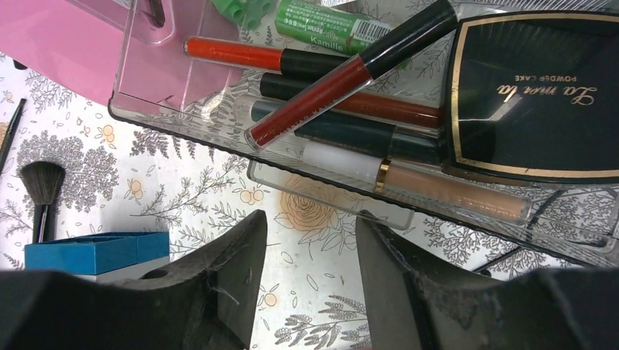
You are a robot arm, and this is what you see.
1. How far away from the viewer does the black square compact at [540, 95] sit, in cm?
Estimated at 11 centimetres.
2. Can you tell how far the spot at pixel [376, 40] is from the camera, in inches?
Estimated at 6 inches.
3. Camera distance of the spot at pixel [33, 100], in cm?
The spot at pixel [33, 100] sits about 31 centimetres away.
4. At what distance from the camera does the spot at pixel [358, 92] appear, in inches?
The spot at pixel [358, 92] sits about 6 inches away.
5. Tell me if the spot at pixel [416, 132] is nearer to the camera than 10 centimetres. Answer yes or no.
No
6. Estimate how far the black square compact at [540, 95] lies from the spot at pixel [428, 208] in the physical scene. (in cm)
Around 6 centimetres, point to point.
